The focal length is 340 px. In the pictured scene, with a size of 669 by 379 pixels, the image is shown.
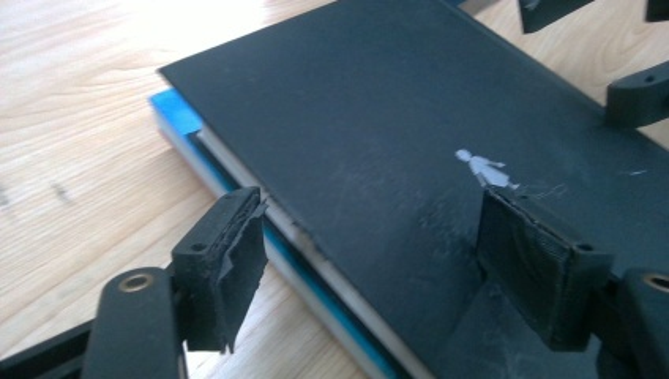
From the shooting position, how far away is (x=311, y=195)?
0.103 metres

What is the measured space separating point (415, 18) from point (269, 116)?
10.4cm

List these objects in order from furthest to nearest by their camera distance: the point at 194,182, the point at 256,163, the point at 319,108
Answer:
the point at 194,182 → the point at 319,108 → the point at 256,163

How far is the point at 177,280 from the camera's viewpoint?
0.216 ft

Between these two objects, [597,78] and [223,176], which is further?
[597,78]

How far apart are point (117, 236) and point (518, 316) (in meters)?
0.169

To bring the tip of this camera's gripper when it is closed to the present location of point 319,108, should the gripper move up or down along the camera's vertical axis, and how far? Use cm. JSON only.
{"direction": "up", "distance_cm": 3.8}

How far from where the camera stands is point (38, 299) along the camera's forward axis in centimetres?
14.4

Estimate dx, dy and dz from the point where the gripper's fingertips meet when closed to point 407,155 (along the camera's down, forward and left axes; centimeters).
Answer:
(-1.9, 0.6, -1.6)

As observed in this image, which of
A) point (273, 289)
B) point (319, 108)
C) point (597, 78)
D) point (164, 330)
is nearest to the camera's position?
point (164, 330)

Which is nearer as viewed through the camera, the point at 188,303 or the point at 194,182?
the point at 188,303

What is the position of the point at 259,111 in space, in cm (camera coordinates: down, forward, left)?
(-2.9, 12.6, 2.8)

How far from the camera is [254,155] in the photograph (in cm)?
11.2

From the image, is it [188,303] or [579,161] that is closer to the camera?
[188,303]

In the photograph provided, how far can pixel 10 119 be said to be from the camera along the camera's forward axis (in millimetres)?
186

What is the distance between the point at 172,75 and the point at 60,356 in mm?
109

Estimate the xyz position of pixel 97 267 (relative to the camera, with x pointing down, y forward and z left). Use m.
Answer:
(0.035, 0.154, 0.108)

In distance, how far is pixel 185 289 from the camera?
6.6 centimetres

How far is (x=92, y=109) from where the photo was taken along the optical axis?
7.75 inches

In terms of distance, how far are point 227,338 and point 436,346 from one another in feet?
0.164

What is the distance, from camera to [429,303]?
0.090 metres

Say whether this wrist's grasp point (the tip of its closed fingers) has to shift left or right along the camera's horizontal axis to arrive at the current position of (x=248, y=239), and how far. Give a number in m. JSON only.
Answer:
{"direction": "left", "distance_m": 0.031}

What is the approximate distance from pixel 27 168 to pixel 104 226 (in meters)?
0.055

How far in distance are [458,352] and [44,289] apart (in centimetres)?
16.7

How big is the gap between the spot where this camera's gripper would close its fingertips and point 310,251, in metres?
0.023

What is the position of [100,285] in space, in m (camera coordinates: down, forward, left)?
(0.042, 0.150, 0.104)

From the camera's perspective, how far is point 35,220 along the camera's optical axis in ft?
0.525
